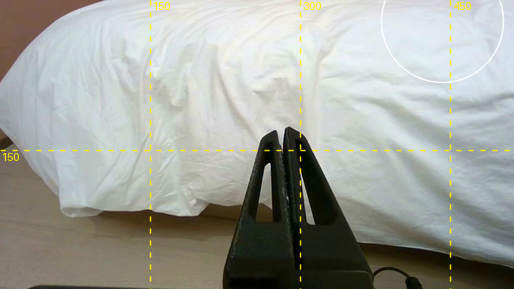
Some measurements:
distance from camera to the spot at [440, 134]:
465mm.
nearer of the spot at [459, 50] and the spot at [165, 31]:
The spot at [459, 50].
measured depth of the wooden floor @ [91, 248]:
848mm.
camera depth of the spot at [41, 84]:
628mm.
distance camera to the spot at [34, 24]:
1421mm.
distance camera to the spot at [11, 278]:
786mm.
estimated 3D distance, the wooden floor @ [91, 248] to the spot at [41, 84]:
514mm.
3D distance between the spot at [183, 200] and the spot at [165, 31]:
370mm.
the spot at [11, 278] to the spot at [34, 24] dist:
1259mm.
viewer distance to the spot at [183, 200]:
623mm.
